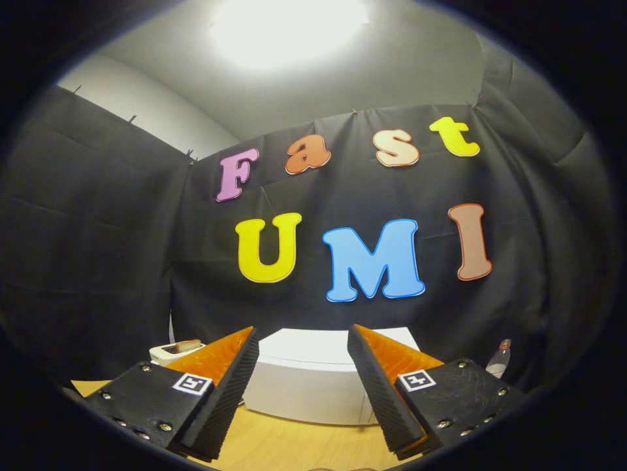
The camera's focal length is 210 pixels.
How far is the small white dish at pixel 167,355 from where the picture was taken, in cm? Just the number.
41.7
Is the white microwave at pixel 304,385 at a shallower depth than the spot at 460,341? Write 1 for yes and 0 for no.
1
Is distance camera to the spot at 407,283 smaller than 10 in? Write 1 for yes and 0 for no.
0
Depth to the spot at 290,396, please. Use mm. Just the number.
301
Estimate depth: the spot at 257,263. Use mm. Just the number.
811
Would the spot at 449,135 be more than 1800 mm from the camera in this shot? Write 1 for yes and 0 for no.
0
